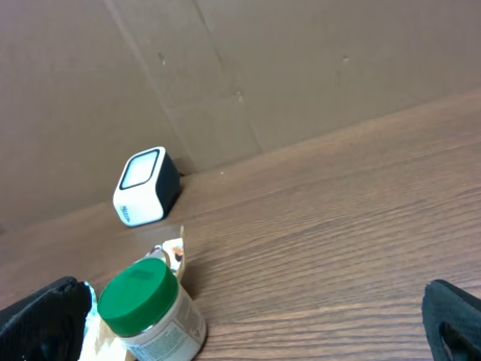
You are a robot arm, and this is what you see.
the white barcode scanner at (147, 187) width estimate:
12.0 centimeters.
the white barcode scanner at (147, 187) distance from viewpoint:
56.2 centimeters.
